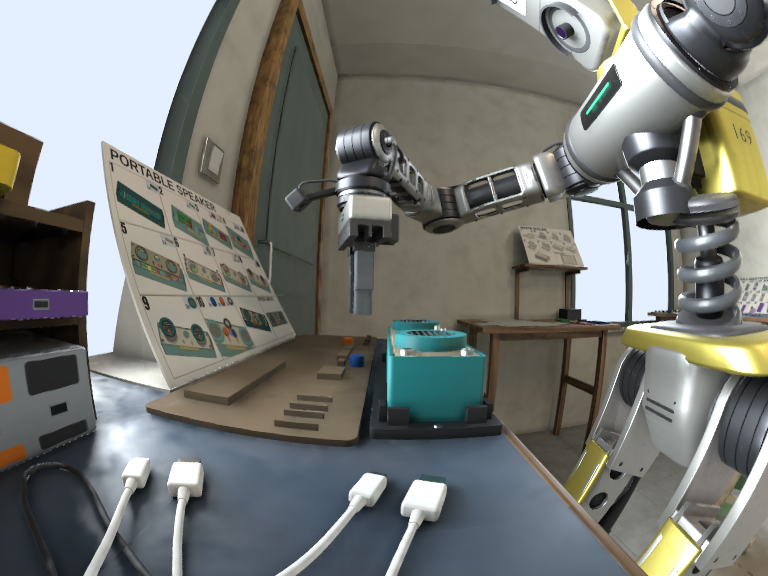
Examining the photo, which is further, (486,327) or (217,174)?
(486,327)

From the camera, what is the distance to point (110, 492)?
7.9cm

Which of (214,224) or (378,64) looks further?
(378,64)

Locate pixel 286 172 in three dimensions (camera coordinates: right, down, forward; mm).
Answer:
(-346, -410, 1018)

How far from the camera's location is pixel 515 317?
1.900 m

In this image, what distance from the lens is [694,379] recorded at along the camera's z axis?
7.85 inches

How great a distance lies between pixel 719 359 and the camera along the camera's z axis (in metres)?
0.162

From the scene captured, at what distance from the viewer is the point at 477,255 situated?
1.929 metres

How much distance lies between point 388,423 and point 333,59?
2.327 m

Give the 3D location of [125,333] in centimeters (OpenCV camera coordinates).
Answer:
(-33.8, 6.0, 30.7)

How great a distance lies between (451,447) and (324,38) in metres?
2.068

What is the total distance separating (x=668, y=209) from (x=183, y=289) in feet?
1.815

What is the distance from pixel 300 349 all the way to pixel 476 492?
39.8 centimetres

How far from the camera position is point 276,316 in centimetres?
58.5

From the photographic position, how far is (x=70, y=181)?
0.838 feet

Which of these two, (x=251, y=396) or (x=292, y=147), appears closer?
(x=251, y=396)

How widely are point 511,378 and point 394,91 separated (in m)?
2.182

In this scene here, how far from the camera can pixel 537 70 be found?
1680 mm

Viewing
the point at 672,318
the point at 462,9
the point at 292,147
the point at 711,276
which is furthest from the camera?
the point at 672,318

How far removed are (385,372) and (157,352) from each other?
0.782 ft

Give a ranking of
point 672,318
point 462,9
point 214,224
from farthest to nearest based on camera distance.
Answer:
point 672,318, point 462,9, point 214,224

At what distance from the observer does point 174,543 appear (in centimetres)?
6.4

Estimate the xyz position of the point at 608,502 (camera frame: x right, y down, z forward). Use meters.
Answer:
(0.365, 0.349, 0.327)
